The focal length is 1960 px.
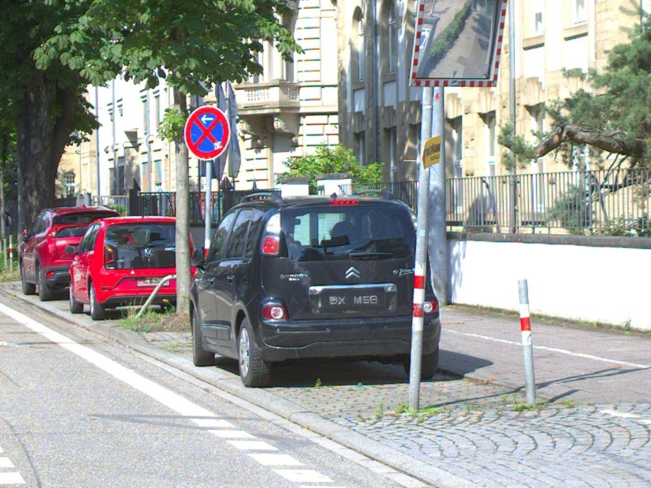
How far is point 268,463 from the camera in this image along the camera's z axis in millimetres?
12450

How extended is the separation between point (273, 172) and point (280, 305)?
171 ft

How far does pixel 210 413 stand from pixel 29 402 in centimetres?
162

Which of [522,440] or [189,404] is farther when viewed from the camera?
[189,404]

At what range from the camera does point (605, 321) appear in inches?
882

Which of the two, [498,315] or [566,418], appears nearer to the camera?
[566,418]

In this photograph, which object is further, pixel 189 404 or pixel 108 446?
pixel 189 404

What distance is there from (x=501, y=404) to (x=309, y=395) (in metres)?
1.86

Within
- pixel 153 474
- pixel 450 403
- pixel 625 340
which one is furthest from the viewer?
pixel 625 340

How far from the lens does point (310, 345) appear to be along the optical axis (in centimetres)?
1658

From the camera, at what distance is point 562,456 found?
13.1 meters

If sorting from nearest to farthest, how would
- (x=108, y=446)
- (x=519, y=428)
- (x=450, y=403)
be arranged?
(x=108, y=446) < (x=519, y=428) < (x=450, y=403)

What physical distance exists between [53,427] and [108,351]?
9.01 meters

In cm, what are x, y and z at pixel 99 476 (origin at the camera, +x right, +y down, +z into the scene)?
(-135, 138, 1162)

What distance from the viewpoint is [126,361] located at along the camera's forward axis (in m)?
21.4

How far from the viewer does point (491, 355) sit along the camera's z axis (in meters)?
20.2

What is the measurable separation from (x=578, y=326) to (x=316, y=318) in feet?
23.9

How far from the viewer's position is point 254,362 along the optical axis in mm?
17300

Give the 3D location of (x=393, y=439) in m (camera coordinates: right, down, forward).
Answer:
(0.48, 1.37, 13.86)

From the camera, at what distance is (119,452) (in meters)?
12.6

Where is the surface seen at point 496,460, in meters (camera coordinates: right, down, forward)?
(1.12, 1.41, 12.89)

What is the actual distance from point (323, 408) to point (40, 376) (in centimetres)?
391

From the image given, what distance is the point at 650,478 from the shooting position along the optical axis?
468 inches
